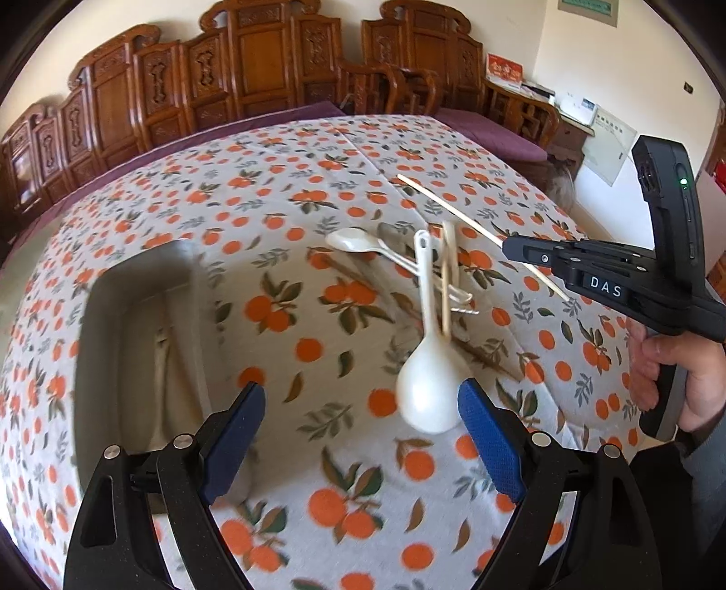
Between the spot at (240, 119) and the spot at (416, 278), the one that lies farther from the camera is the spot at (240, 119).
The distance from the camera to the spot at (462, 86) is 1054 millimeters.
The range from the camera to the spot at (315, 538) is 127 millimeters.
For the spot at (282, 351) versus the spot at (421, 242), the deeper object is the spot at (421, 242).
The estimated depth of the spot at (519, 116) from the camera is 944 millimeters.
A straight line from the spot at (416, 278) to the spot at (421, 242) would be 34 millimeters long.
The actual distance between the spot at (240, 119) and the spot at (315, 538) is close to 1317 millimeters.
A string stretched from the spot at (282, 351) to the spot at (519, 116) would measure 1456 millimeters.
